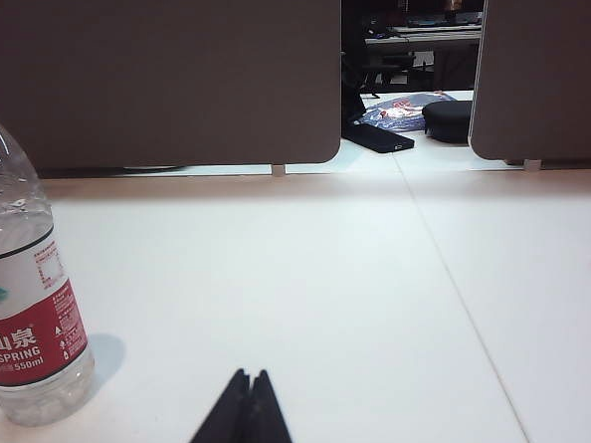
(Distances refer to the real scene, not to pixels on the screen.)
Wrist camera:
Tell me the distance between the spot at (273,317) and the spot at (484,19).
roughly 0.490 metres
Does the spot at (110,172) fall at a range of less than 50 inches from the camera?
yes
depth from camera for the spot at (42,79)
roughly 0.673 metres
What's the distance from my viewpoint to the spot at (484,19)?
roughly 0.601 metres
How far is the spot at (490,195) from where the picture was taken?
roughly 0.616 metres
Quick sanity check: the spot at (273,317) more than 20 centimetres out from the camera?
yes
